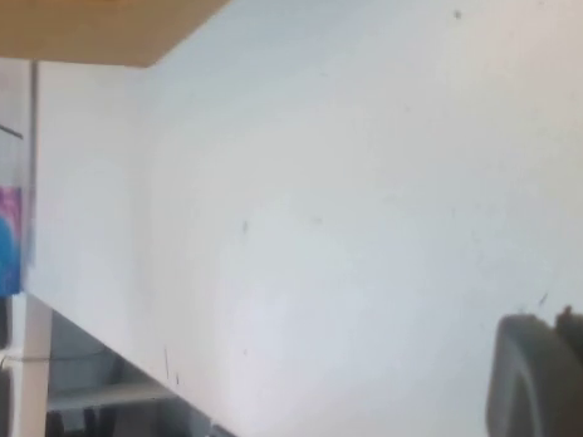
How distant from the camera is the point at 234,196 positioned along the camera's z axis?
47.5cm

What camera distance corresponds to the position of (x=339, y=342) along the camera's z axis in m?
0.386

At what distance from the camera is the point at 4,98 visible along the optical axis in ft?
3.255

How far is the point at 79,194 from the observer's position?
72.7cm

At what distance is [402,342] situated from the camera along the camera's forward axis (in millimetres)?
348

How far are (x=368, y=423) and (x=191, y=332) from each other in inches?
7.45

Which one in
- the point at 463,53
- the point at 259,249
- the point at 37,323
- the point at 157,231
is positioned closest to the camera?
the point at 463,53

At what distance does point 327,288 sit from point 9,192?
2.019 ft

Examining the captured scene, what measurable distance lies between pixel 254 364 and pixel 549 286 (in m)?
0.215

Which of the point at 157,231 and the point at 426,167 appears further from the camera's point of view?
the point at 157,231

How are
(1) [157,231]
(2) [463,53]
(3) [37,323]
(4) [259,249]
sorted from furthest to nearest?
(3) [37,323], (1) [157,231], (4) [259,249], (2) [463,53]

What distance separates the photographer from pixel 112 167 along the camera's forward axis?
0.655 meters

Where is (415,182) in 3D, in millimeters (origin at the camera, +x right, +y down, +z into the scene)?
(55, -16, 341)

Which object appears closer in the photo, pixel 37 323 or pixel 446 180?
pixel 446 180

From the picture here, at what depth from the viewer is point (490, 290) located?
30.6 centimetres

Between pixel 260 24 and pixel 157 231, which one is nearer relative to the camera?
pixel 260 24

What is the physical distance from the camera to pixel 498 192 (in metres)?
0.303

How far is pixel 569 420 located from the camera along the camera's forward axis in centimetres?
8.4

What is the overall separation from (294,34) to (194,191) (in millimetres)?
147

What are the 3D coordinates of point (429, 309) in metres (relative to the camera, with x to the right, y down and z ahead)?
(0.060, 0.040, 0.334)

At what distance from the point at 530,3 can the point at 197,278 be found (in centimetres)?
29.7

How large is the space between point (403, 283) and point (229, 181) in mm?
170

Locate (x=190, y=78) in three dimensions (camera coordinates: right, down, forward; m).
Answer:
(-0.070, -0.098, 0.528)
